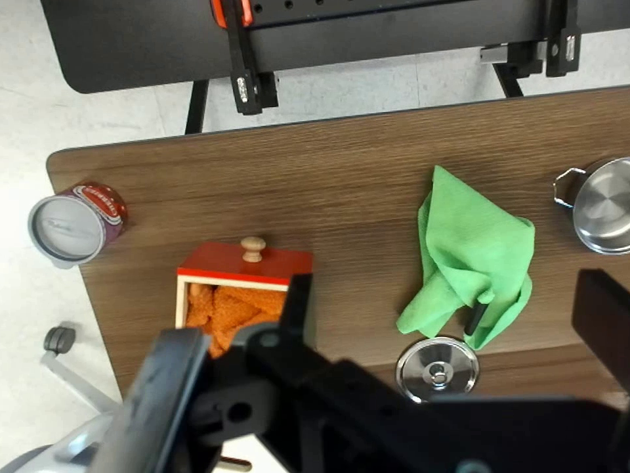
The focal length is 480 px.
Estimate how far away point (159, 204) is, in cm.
49.6
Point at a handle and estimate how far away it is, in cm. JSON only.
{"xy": [573, 169], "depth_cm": 48.6}
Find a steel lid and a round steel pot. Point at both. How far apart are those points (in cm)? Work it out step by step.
Steel lid: pixel (436, 372), depth ≈ 56.4 cm
Round steel pot: pixel (620, 192), depth ≈ 48.5 cm
Difference in the image plane ≈ 26.7 cm
Depth difference = 56.4 - 48.5 = 7.9 cm
Distance = √(difference in the image plane² + depth difference²) = √(26.7² + 7.9²) = 27.8 cm
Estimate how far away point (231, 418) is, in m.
0.107
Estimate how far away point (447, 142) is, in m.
0.476
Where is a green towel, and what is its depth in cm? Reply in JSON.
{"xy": [478, 240], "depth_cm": 44.6}
